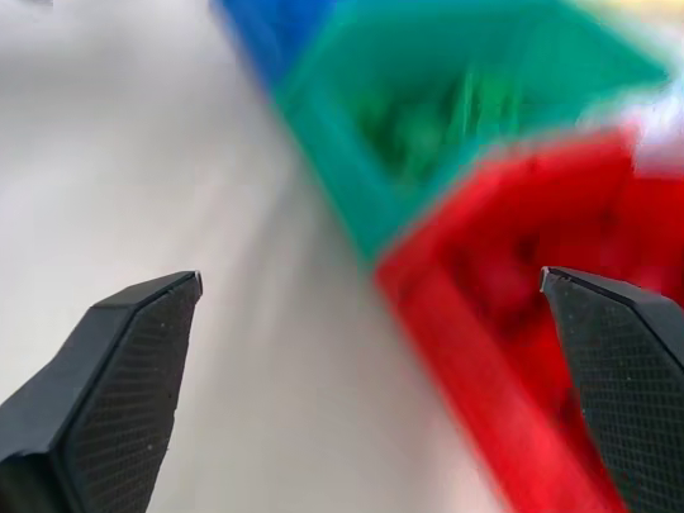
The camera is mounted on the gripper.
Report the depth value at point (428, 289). Approximately 193 millimeters.
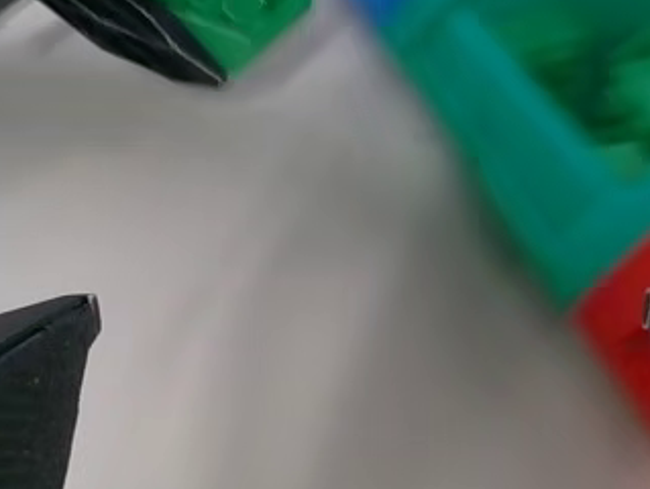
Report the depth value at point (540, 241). Approximately 213 millimeters.
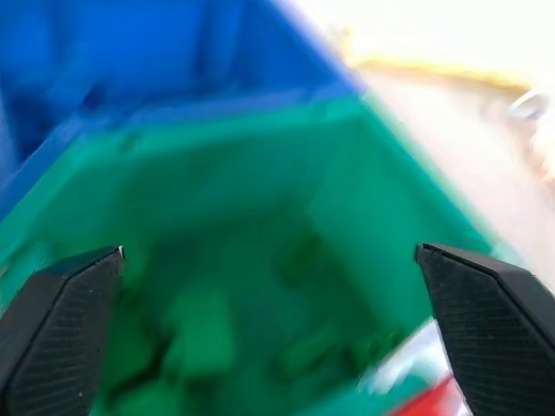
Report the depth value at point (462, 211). Approximately 184 millimeters.
